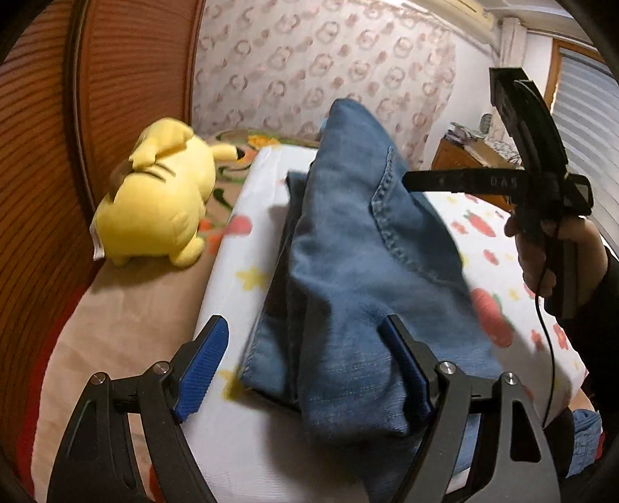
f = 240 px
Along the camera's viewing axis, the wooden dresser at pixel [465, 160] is 157.2 cm out.
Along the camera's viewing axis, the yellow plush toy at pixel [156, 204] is 32.4 cm out.
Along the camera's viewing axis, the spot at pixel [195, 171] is 46.9 cm out.
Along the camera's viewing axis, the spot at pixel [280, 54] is 134.9 cm out.
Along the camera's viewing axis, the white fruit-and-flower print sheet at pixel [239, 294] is 15.6 cm out.
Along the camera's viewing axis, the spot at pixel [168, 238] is 35.1 cm out.
